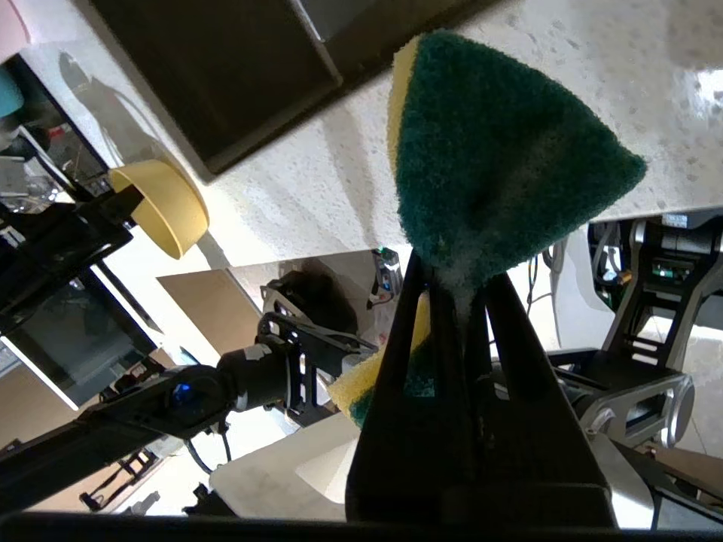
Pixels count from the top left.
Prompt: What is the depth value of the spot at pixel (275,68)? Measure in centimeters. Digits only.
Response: 56.9

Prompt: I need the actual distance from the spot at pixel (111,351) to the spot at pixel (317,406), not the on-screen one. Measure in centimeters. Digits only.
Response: 97.3

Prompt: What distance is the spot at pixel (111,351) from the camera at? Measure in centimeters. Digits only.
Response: 143.7

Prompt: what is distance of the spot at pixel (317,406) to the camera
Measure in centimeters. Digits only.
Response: 70.6

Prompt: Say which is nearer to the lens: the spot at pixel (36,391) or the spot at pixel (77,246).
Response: spot at pixel (77,246)

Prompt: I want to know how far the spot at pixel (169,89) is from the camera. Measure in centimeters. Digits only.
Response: 51.6

